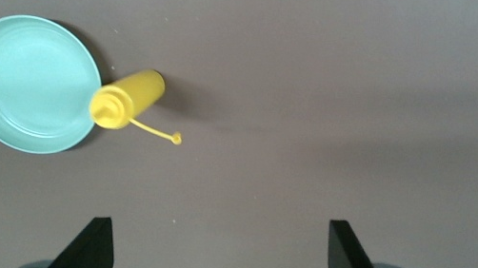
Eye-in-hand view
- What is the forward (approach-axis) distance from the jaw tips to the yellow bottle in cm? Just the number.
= 22.1
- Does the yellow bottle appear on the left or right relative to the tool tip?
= left
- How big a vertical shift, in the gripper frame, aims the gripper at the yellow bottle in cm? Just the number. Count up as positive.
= 2.7
